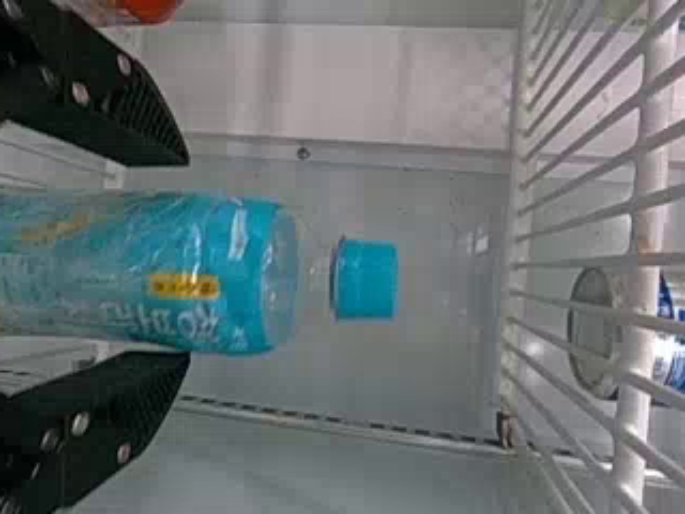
camera to the spot at pixel (309, 146) distance pls
I need it in cm. No need to be exact. Return JSON.
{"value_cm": 34}
How far into the scene is the spot at pixel (236, 343), counting from the camera (cm)? No need to be exact. Return JSON.
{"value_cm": 16}
In this picture, how far from the camera is the spot at pixel (497, 330) (cm)? No need to be exact. Return JSON.
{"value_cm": 31}
Is the spot at pixel (144, 144) in front of the spot at pixel (33, 153), as seen from the camera? Return JSON.
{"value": true}
Looking at this photo, what's the depth of the spot at pixel (236, 69) (cm)? No need to be exact. Return JSON.
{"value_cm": 34}
distance from camera to the spot at pixel (101, 48) (cm)? No need to be exact. Return JSON.
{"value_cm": 13}
Quick check: how far is the spot at pixel (144, 144) from the spot at pixel (236, 69) (cm)? No need to be exact. Return JSON.
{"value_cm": 20}
